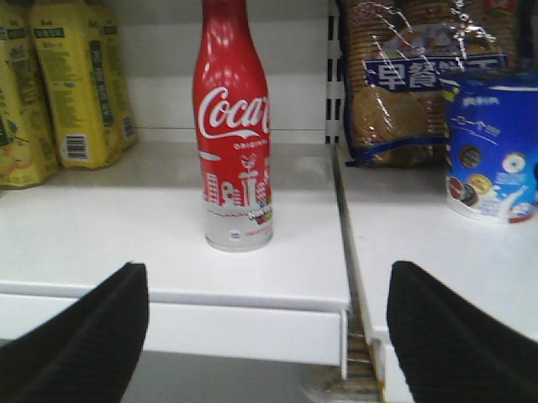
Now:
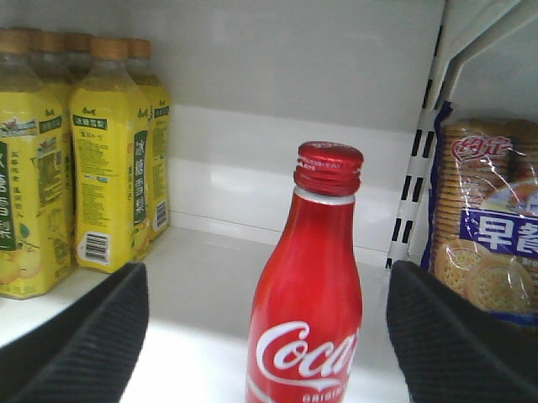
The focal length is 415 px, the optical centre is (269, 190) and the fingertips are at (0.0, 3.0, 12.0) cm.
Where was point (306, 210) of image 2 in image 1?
[210, 8]
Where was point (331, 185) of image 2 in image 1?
out of view
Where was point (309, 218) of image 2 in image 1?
[213, 13]
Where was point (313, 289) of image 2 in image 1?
[225, 62]
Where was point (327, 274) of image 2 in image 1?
[233, 52]
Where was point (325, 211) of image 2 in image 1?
[223, 6]
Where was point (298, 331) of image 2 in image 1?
[220, 93]
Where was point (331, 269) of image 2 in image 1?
[236, 48]
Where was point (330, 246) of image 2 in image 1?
[232, 31]
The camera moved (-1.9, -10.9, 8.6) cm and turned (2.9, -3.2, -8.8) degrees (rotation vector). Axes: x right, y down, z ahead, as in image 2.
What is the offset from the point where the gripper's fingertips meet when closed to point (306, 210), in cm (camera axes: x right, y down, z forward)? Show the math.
Same point in image 1: (210, 8)
Lens distortion: small
Corrected for the turn = (210, 8) rotated by (-2.9, 3.2, 8.8) degrees = (261, 28)
Parallax in y = 28 - 210 = -182 px
Pixels from centre = 28 - 190 = -162 px
Depth = (focal length * move down - pixels from centre * move ahead) / parallax = (415 * (-10.9) - (-162) * 8.6) / (-182) = (-4523.5 - (-1393.2)) / (-182) = -3130.3 / (-182) = 17.2 cm
Right of the camera = (x - centre x) * depth / focal length = (306 - 269) * 17.2 / 415 = 1.5 cm
Down from the camera = (y - centre y) * depth / focal length = (210 - 190) * 17.2 / 415 = 0.8 cm
From the fingertips = (right, down, depth) - fingertips = (1.5, 0.8, 17.2) - (0.0, 3.0, 12.0) = (1.5, -2.2, 5.2) cm
Between the fingers? no
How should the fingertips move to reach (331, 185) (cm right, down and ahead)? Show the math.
Same point in image 1: out of view, so can't triangulate
Depth by eye: about 16.6 cm
Right of the camera = (x - centre x) * depth / focal length = (331 - 269) * 16.6 / 415 = 2.5 cm
Down from the camera = (y - centre y) * depth / focal length = (185 - 190) * 16.6 / 415 = -0.2 cm
From the fingertips = (right, down, depth) - fingertips = (2.5, -0.2, 16.6) - (0.0, 3.0, 12.0) = (2.5, -3.2, 4.6) cm
Between the fingers? no
